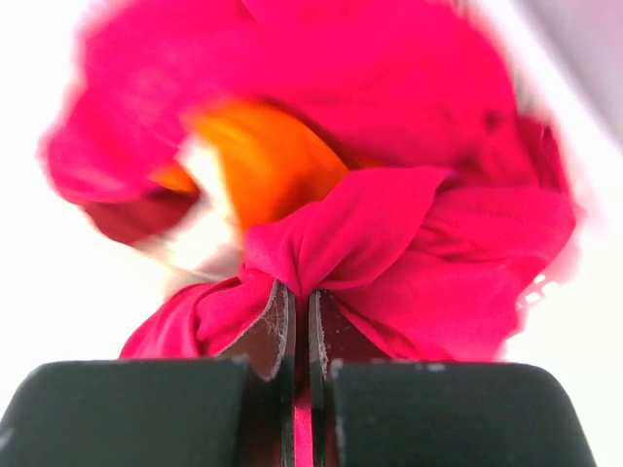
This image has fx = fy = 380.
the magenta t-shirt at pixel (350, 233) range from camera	14 cm
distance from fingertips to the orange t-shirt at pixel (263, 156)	8 cm
